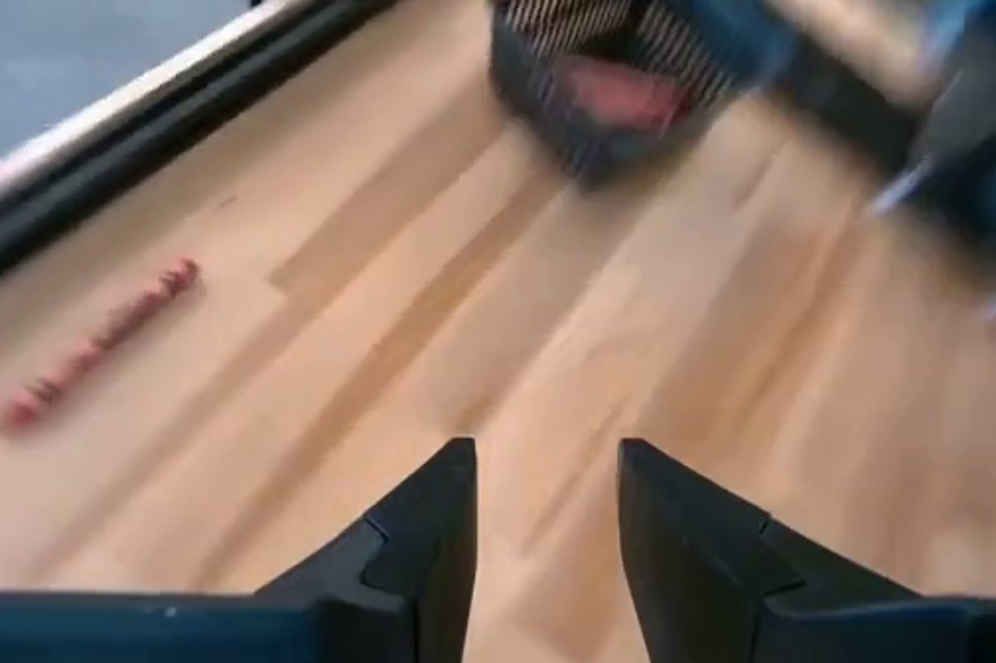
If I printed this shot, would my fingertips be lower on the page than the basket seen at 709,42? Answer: yes
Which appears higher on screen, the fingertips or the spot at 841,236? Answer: the spot at 841,236
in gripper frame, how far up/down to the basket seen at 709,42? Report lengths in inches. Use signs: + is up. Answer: 4.2
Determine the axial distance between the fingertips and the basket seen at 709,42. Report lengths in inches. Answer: 13.4
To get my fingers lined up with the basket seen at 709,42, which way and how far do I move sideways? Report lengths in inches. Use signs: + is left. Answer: -4.8
